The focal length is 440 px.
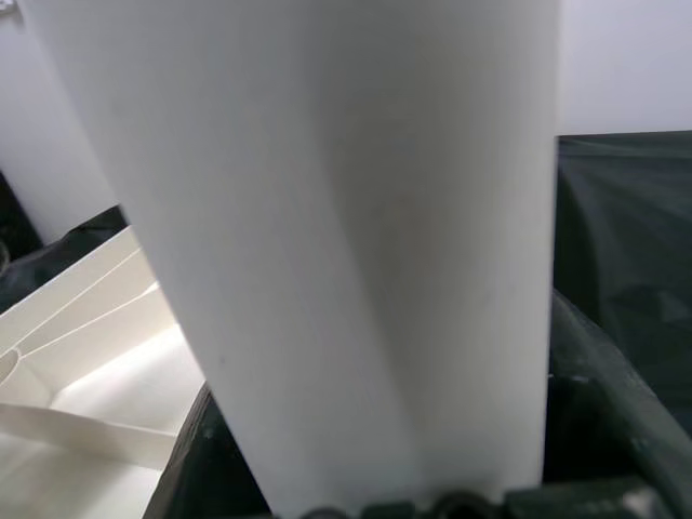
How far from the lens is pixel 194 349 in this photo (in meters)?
0.06

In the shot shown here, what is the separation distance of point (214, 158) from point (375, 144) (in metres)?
0.02

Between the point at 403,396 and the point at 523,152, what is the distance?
0.03 meters

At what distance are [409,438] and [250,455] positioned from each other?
0.075 feet

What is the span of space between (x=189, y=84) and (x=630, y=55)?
528mm

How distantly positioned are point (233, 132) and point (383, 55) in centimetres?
1.6

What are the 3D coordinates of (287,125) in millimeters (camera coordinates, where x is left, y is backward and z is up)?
(6, -43, 13)

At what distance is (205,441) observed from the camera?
0.06m

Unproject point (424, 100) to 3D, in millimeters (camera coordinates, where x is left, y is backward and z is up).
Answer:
(-8, -43, 15)

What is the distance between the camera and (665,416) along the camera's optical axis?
61mm

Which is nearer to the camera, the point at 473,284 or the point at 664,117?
the point at 473,284

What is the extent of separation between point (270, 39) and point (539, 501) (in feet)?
0.20

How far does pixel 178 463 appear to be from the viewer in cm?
6.3

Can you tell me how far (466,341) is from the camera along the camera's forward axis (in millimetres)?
56

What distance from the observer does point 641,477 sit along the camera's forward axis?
0.06 m

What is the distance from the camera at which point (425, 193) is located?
0.05 meters

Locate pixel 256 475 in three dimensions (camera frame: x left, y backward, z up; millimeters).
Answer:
(13, -63, -32)

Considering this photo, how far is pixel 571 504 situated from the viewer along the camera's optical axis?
0.177 feet

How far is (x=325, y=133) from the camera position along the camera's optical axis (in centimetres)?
4.3

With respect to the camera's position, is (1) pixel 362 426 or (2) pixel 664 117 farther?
(2) pixel 664 117
